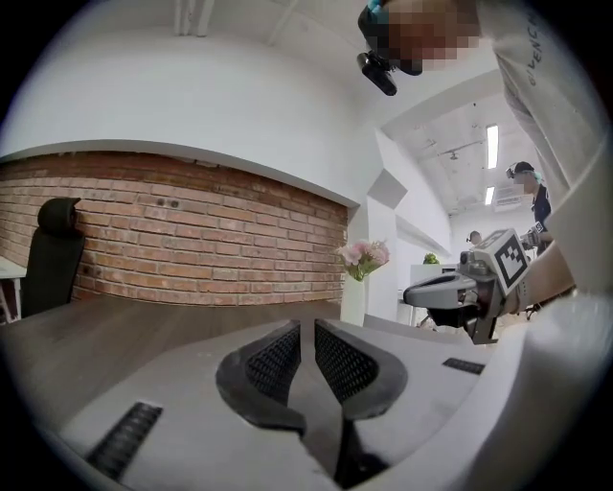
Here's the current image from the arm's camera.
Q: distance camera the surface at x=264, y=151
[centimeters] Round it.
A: 65 cm.
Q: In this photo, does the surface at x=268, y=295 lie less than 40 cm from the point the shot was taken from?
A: nope
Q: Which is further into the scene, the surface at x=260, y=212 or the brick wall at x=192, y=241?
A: the surface at x=260, y=212
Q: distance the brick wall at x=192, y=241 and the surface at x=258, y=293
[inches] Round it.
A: 16 in or so.
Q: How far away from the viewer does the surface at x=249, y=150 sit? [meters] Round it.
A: I'd say 0.60 m.
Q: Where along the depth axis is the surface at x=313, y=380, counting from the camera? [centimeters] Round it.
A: The camera is 22 cm from the surface at x=313, y=380.
